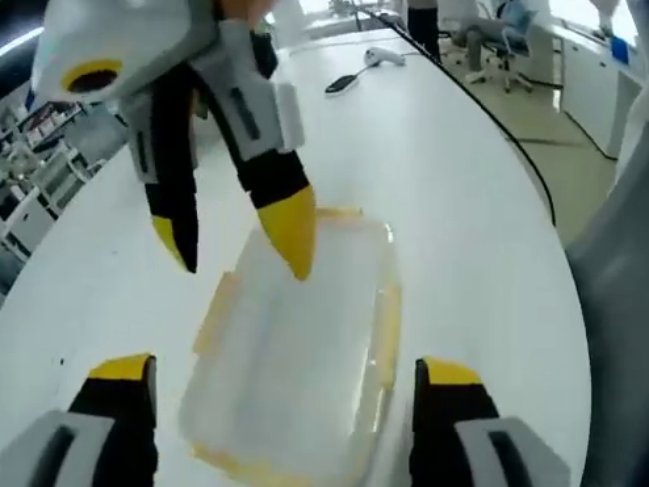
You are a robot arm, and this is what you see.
- Tell me if the container at (292,361) is farther away than the white desk at (449,171). (Y/N)
- N.
- Tell me if the point at (89,89) is farther away than the point at (313,393). (Y/N)
- N.
- Tell me if the point at (419,179) is farther away than the point at (49,276). (Y/N)
- N.
